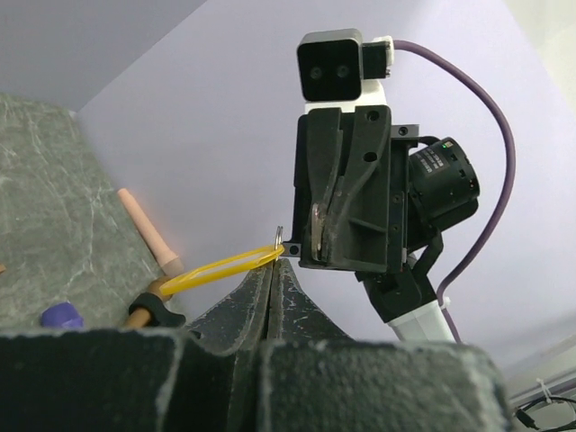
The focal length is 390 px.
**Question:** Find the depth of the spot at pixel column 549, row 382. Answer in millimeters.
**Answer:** 712 millimeters

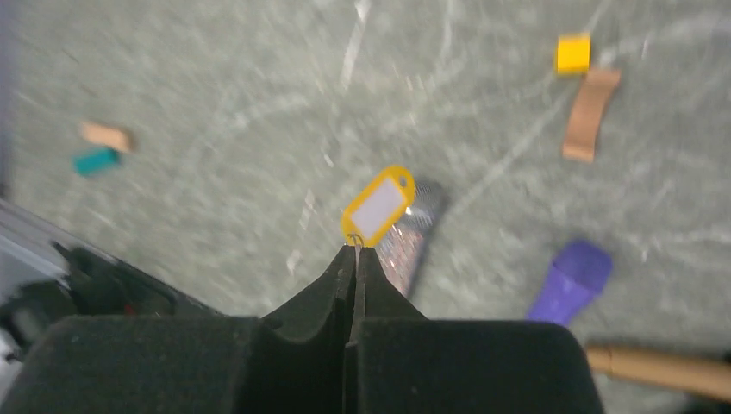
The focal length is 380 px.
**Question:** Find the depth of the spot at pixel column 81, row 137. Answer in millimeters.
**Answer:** 533 millimeters

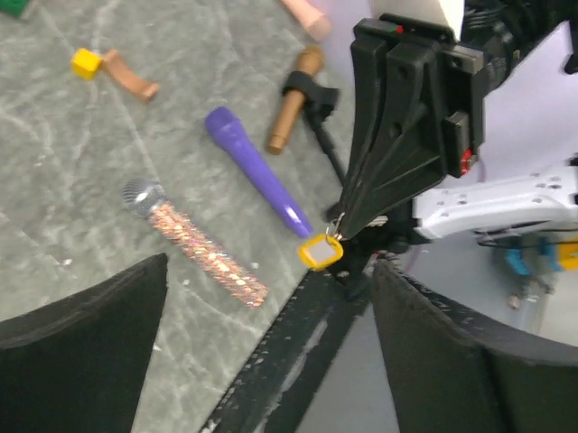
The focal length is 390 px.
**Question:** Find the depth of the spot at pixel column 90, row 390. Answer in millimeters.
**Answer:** 91 millimeters

